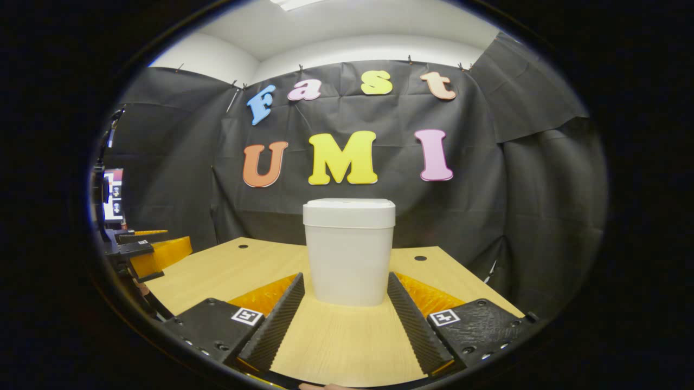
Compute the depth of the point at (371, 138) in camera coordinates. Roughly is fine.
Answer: about 83 centimetres
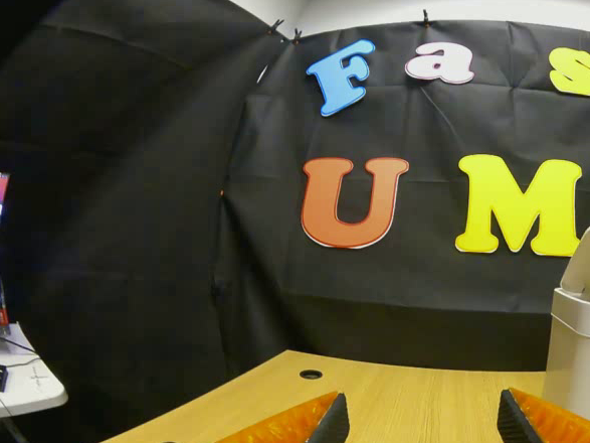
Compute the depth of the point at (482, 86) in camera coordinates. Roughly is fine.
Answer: about 81 centimetres
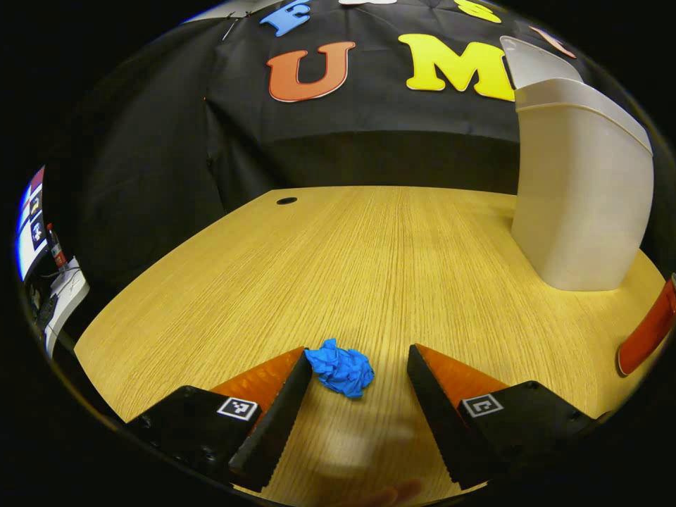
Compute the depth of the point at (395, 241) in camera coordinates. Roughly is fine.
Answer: about 30 centimetres
